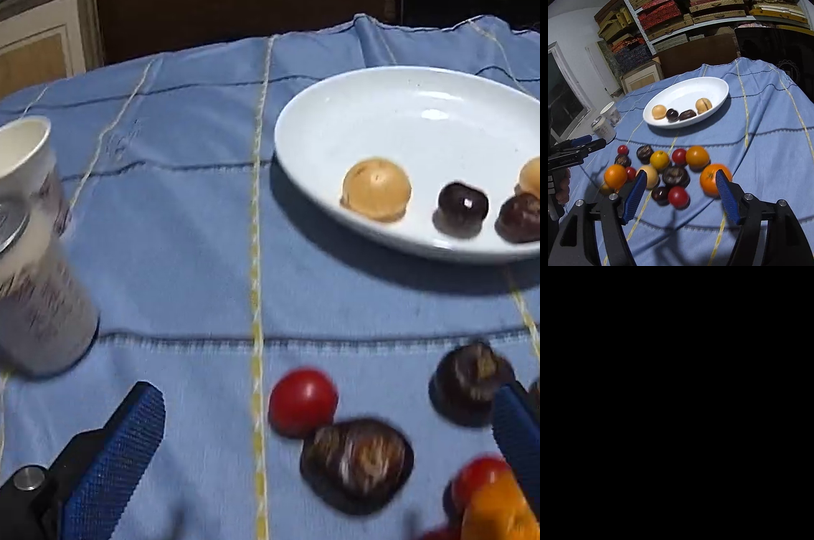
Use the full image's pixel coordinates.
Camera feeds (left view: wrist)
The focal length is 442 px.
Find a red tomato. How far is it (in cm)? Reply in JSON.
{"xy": [302, 401], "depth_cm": 18.7}
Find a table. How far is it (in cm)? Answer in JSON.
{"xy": [189, 242], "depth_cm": 28.3}
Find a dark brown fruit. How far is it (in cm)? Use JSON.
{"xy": [357, 465], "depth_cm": 17.0}
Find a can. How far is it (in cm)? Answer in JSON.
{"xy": [24, 292], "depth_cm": 17.4}
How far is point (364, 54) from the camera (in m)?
0.495
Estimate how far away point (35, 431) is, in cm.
19.1
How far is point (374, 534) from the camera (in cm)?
16.8
